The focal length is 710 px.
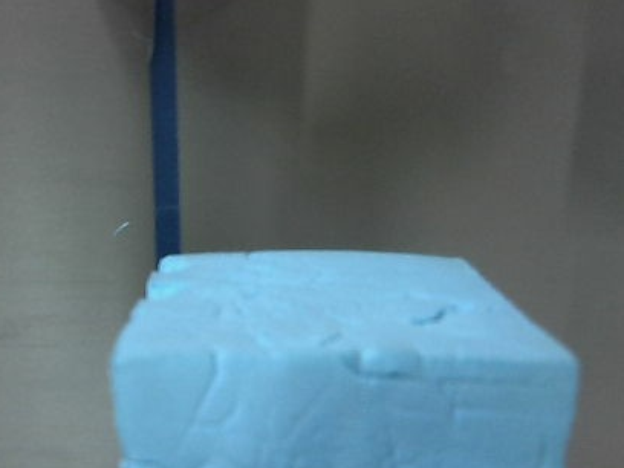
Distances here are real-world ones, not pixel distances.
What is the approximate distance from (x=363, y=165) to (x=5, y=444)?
183mm

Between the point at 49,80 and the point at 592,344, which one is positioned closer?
the point at 49,80

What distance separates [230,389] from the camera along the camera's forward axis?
0.334 ft

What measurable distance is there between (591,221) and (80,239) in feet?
0.647

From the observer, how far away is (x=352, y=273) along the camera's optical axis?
14.8 cm

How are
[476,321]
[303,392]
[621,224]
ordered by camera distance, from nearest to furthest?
[303,392] < [476,321] < [621,224]

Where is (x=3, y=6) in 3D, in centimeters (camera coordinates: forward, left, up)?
(25.2, 11.3, 8.4)

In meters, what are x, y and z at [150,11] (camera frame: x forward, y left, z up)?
(0.256, 0.059, 0.082)

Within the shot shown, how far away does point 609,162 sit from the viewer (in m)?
0.278

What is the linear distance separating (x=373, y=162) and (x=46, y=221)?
128 mm

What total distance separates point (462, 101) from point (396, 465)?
189 millimetres

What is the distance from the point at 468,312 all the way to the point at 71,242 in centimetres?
18.3

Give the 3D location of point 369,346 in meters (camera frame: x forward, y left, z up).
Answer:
(0.105, -0.008, -0.016)

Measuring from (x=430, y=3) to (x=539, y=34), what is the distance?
42mm

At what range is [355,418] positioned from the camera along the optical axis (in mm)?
105

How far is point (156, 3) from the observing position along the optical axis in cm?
25.6

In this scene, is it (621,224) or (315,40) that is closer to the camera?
(315,40)

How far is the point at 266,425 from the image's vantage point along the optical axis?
10.3 centimetres

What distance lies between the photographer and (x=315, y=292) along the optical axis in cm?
12.9

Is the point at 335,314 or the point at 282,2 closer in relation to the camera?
the point at 335,314

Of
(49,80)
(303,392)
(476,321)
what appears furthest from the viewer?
(49,80)

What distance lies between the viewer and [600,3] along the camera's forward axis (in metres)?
0.267

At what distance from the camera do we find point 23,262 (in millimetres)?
270
